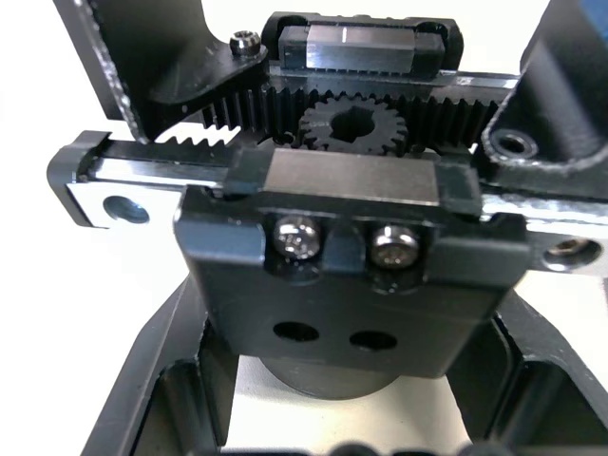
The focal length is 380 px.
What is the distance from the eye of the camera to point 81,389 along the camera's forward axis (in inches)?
3.37

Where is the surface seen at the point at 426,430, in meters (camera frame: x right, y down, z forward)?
(0.027, 0.045, 0.082)

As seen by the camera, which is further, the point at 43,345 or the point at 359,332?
the point at 43,345

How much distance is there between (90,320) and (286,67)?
0.261 feet

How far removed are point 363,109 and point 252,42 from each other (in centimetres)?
2.2

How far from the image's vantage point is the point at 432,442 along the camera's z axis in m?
0.08

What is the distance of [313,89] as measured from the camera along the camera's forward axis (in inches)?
2.52

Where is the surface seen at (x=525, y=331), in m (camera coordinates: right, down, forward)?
(0.037, 0.017, 0.062)

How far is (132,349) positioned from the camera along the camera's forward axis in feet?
0.20

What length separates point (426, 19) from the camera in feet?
0.22

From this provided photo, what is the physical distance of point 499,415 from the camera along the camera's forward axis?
63 millimetres

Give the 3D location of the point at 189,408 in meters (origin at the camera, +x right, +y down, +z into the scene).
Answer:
(-0.019, 0.030, 0.060)

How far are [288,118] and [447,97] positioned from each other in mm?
27

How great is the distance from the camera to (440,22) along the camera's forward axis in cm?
6.8

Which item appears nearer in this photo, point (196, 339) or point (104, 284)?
point (196, 339)

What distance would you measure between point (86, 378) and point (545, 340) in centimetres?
9.6

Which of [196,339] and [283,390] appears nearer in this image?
[196,339]

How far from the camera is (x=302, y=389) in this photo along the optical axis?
87 mm

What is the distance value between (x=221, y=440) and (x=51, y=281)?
0.07m

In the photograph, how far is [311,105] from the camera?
6.6 centimetres
